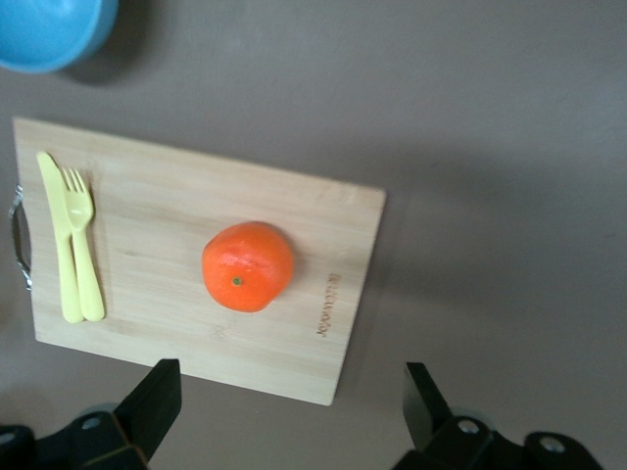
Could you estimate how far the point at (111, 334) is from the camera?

About 39.8 centimeters.

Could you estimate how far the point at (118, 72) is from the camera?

About 31.7 centimeters.

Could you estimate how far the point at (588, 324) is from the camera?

About 35.9 centimeters.

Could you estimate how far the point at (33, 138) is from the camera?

About 33.1 centimeters.

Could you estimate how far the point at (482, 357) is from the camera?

About 38.1 centimeters.

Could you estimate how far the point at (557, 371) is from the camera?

About 37.9 centimeters.

